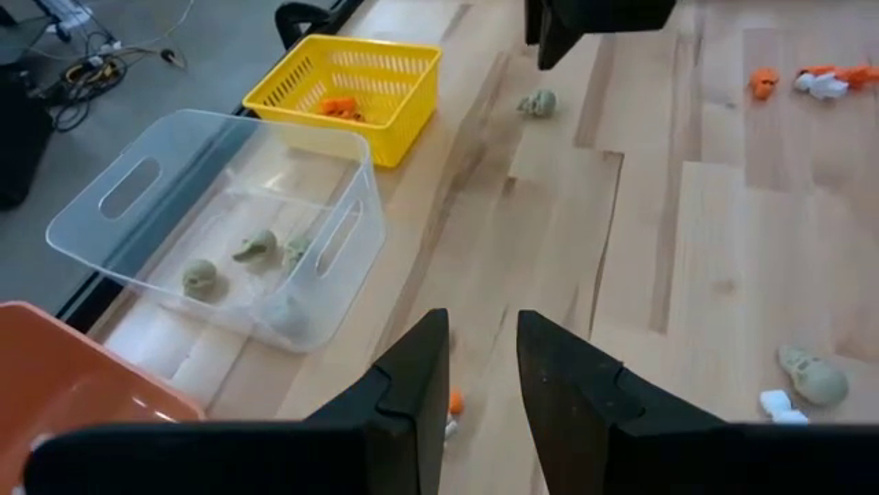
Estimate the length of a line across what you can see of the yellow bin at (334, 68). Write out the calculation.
True span ≈ 15.5 cm
Edges: (284, 57), (430, 115)
Span in the image = √((430 − 284)² + (115 − 57)²) = 157 px
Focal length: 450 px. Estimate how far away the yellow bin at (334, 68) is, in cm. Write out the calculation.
Depth = focal length × true span ÷ span in the image = 450 × 15.5 ÷ 157 = 44.4 cm
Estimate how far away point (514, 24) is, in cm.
50.2
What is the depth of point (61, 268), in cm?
163.0
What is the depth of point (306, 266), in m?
0.25
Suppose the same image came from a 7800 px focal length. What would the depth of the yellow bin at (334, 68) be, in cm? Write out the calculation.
Depth = focal length × true span ÷ span in the image = 7800 × 15.5 ÷ 157 = 770.1 cm
